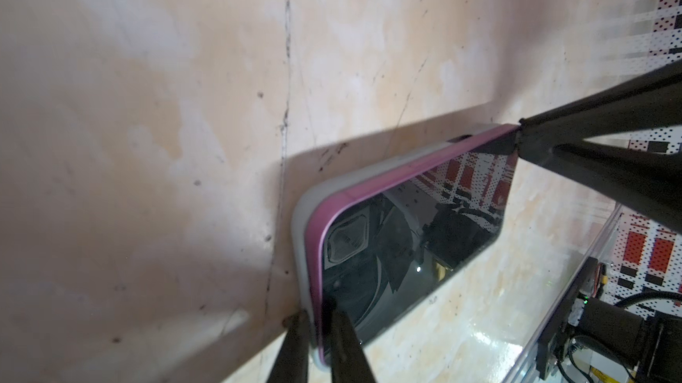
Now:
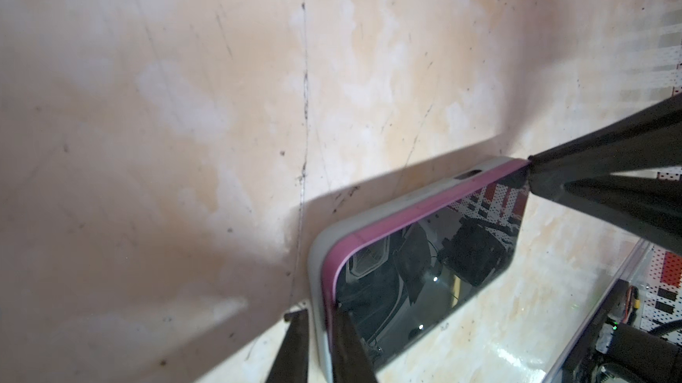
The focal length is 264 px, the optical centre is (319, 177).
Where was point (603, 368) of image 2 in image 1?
[574, 340]
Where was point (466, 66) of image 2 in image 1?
[461, 20]
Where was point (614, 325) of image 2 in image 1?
[585, 299]
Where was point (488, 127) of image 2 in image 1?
[480, 92]
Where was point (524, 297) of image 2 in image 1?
[507, 273]
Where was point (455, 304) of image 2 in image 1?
[442, 277]
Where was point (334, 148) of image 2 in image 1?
[321, 96]
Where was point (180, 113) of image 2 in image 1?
[128, 27]
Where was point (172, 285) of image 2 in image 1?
[125, 246]
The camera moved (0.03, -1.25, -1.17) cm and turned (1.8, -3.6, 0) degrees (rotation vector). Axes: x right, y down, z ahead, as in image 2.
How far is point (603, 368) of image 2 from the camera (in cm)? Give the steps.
Match in image 1: (574, 340)
Lens distortion: small, but non-square pixels can throw off triangulation
Estimated depth: about 34.5 cm
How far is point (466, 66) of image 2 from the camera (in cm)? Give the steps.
Match in image 1: (461, 20)
Lens distortion: small, but non-square pixels can throw off triangulation
Estimated depth: about 13.3 cm
